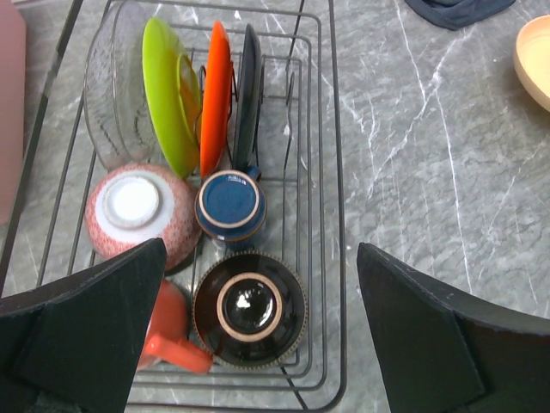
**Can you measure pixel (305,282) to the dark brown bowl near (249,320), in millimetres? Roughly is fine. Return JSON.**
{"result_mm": 113}

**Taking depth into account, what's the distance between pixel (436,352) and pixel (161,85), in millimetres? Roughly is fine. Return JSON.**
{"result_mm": 269}

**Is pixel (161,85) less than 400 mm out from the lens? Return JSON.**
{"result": true}

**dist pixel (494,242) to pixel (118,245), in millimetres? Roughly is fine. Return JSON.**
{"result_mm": 416}

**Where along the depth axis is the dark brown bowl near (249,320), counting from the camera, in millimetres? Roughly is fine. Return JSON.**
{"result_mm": 269}

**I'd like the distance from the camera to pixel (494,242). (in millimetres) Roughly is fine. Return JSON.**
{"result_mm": 400}

